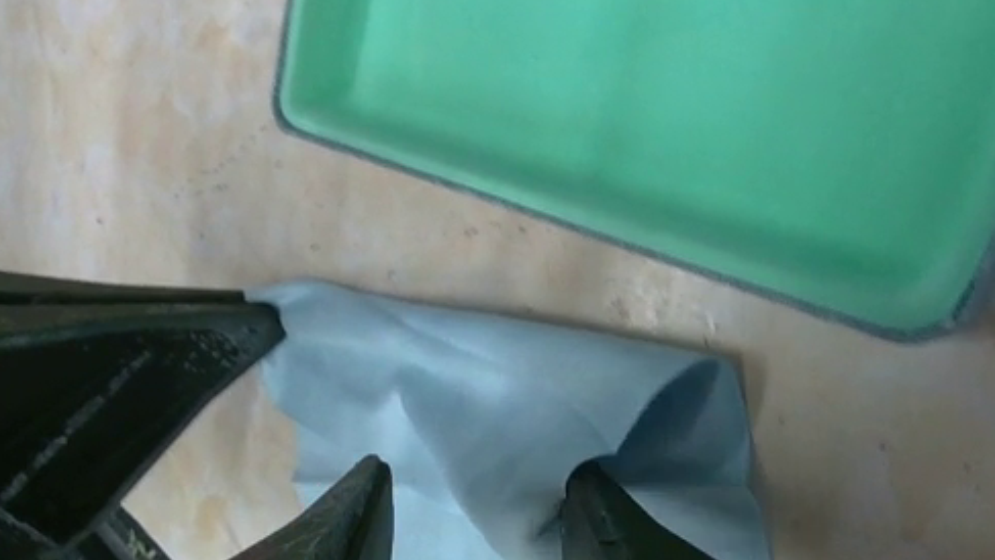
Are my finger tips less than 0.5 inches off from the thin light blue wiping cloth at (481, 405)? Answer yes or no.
no
